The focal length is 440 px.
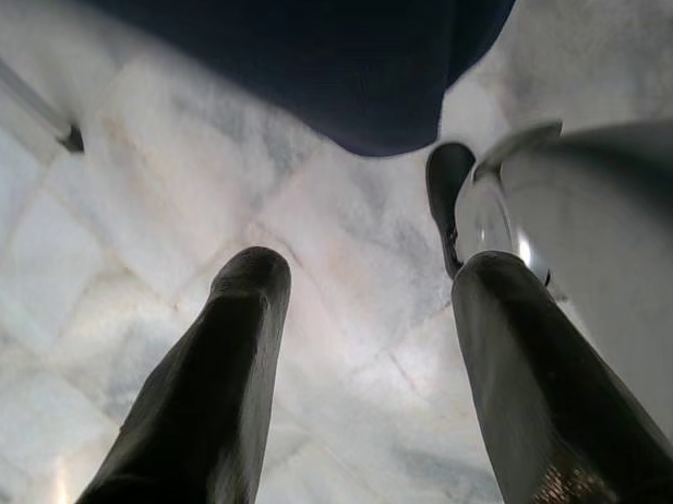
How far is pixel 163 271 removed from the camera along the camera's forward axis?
2.138 feet

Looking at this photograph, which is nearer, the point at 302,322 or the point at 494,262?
the point at 494,262

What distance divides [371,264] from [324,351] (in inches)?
5.99

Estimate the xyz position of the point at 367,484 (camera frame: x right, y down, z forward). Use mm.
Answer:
(49, 372, 697)

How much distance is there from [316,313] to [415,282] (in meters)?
0.149

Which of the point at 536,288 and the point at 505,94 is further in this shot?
the point at 505,94

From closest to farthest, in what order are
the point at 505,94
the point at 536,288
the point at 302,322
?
the point at 536,288 → the point at 505,94 → the point at 302,322

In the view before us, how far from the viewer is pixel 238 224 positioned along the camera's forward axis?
0.619 metres

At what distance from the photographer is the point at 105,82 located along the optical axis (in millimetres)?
584

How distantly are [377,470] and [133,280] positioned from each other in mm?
480

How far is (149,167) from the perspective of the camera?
0.611 meters

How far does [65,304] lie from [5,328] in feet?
0.406

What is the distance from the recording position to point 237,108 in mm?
574

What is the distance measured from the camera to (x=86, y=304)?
0.682 m

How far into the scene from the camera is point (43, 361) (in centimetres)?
72.0

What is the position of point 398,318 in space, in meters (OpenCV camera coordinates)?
(0.088, 0.094, 0.625)

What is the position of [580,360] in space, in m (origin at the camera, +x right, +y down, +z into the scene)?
(0.036, 0.016, 0.064)

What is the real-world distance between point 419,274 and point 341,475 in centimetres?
35.6

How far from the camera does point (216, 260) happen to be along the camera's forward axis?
2.091ft

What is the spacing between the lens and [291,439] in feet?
2.284

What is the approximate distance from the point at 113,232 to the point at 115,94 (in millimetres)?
196

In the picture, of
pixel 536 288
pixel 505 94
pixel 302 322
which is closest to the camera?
pixel 536 288

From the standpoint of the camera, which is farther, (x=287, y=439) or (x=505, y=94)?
(x=287, y=439)
